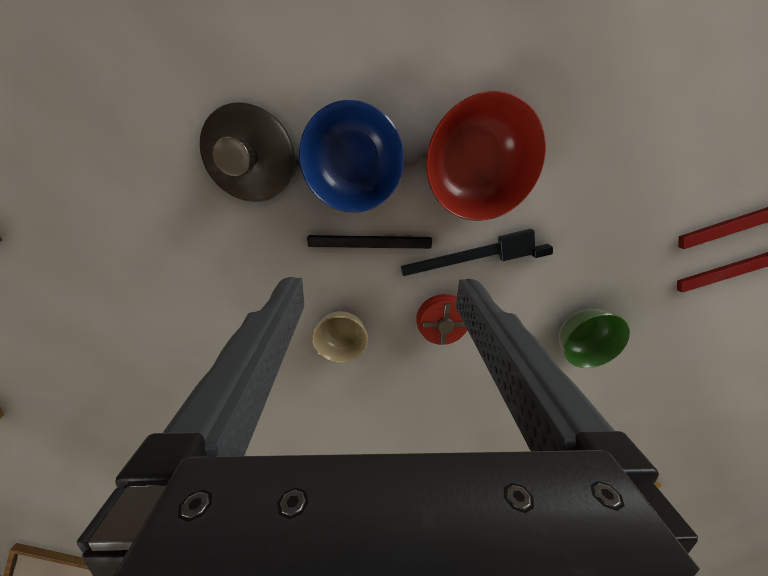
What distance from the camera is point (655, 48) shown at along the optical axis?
339 mm

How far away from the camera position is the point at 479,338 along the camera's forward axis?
0.135m

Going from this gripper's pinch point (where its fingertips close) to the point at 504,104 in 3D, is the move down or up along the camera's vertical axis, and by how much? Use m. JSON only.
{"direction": "up", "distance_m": 0.188}

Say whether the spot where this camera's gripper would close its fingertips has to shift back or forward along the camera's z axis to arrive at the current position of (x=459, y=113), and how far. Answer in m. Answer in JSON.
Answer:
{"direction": "forward", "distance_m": 0.167}

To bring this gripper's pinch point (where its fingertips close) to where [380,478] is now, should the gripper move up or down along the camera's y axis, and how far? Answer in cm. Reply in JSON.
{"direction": "down", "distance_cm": 3.1}

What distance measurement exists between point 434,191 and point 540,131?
0.389 ft

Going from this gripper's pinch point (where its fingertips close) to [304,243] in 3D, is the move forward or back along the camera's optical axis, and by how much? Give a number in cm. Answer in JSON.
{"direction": "forward", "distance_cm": 24.4}

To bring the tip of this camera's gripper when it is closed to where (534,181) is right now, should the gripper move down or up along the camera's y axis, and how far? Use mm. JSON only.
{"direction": "up", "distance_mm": 116}

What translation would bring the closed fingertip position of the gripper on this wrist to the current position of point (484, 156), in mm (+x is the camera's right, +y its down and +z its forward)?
(119, -156, 202)

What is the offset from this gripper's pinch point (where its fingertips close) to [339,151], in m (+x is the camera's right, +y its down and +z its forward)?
(-0.049, -0.158, 0.193)

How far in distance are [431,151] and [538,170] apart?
0.114m

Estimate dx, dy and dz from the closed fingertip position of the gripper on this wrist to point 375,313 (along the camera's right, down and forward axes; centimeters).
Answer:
(-1.1, 3.5, 29.3)

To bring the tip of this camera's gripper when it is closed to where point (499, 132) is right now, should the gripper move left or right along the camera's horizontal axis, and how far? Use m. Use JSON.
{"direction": "right", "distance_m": 0.132}

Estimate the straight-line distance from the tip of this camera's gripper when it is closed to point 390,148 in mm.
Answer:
242

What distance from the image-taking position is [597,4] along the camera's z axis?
0.321 metres

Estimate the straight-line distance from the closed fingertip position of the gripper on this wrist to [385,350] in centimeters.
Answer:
33.4

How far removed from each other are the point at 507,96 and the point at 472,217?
11.8cm

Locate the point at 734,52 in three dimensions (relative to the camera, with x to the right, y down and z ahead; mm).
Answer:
(380, -255, 343)

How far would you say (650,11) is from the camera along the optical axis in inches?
12.80

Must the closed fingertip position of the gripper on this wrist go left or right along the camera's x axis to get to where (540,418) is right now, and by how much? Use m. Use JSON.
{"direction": "right", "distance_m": 0.044}
